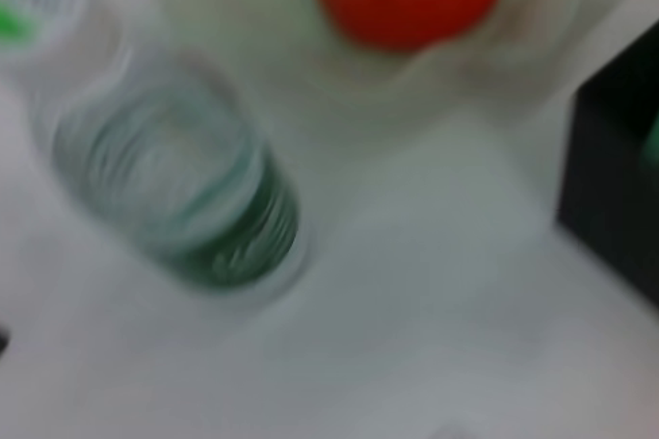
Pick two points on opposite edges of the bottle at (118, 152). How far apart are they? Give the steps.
True size ≈ 5.2 cm
Endpoints: (79, 203), (188, 62)
Size in the image = √((188 - 79)² + (203 - 62)²) = 178 px
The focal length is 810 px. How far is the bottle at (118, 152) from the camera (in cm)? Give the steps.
Distance from the camera = focal length · true size / size in the image = 810 · 5.2 / 178 = 23.7 cm
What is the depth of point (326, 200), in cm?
34.7
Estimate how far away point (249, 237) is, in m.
0.273
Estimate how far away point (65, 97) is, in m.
0.215
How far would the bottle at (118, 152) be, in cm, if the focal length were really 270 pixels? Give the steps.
Distance from the camera = focal length · true size / size in the image = 270 · 5.2 / 178 = 7.9 cm
